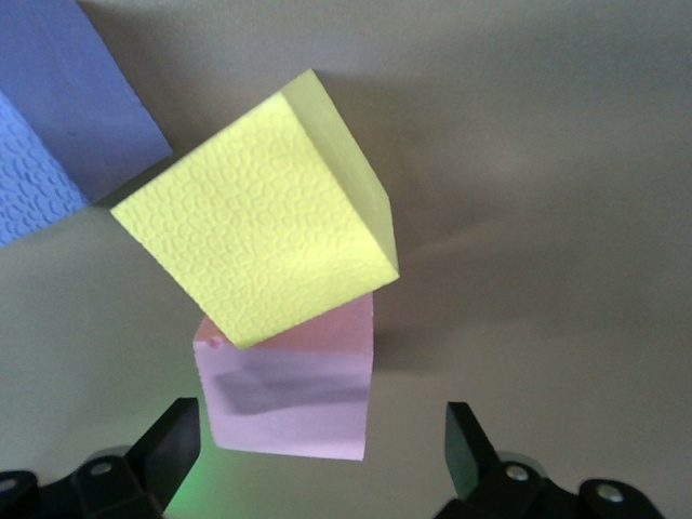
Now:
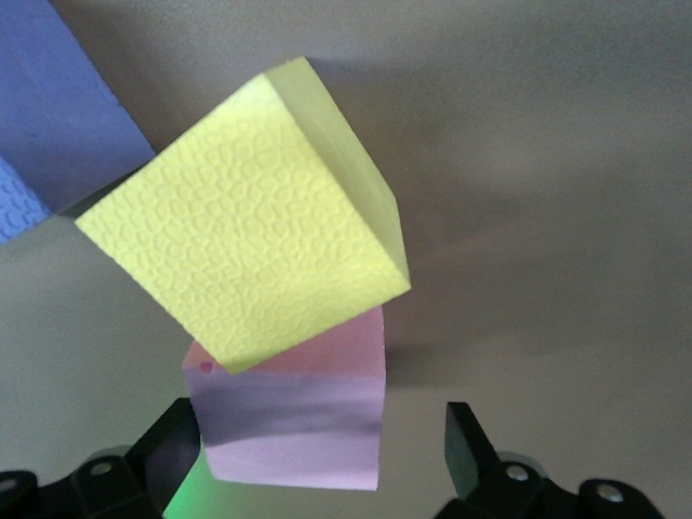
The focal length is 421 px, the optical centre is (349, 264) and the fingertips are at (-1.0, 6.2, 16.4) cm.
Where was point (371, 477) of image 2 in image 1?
[357, 447]
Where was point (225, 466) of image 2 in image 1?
[227, 435]
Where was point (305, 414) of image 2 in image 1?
[300, 388]
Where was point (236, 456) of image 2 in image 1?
[238, 426]
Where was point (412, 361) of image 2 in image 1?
[399, 345]
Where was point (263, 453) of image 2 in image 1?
[262, 423]
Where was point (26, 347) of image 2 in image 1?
[41, 326]
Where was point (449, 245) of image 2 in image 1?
[436, 241]
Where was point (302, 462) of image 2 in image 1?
[296, 432]
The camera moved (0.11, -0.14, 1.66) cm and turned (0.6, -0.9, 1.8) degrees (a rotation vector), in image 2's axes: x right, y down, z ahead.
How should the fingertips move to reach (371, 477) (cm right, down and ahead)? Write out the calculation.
In image 1: (357, 447)
Lens distortion: small
Corrected for the turn = (357, 447) rotated by (-0.6, 0.9, -1.8) degrees = (370, 452)
Disparity in y = 452 - 477 = -25 px
Pixels from centre = 452 - 264 = 188 px
Depth = (focal length · move down - pixels from centre · move ahead) / disparity = (421 · (-0.14) - 188 · 1.66) / (-25) = (-58.94 - 312.08) / (-25) = -371.02 / (-25) = 14.8 cm
Right of the camera = (x - centre x) · depth / focal length = (371 - 349) · 14.8 / 421 = 0.8 cm
Down from the camera = (y - centre y) · depth / focal length = (477 - 264) · 14.8 / 421 = 7.5 cm
Offset = (right, down, depth) - fingertips = (0.8, 7.5, 14.8) - (-1.0, 6.2, 16.4) = (1.8, 1.3, -1.6) cm
Between the fingers? maybe
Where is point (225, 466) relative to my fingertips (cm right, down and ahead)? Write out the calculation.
In image 1: (227, 435)
Lens distortion: small
Corrected for the turn = (227, 435) rotated by (-0.6, 0.9, -1.8) degrees = (239, 443)
Disparity in y = 443 - 466 = -23 px
Pixels from centre = 443 - 264 = 179 px
Depth = (focal length · move down - pixels from centre · move ahead) / disparity = (421 · (-0.14) - 179 · 1.66) / (-23) = (-58.94 - 297.14) / (-23) = -356.08 / (-23) = 15.5 cm
Right of the camera = (x - centre x) · depth / focal length = (225 - 349) · 15.5 / 421 = -4.6 cm
Down from the camera = (y - centre y) · depth / focal length = (466 - 264) · 15.5 / 421 = 7.4 cm
Offset = (right, down, depth) - fingertips = (-4.6, 7.4, 15.5) - (-1.0, 6.2, 16.4) = (-3.6, 1.2, -0.9) cm
Between the fingers? maybe
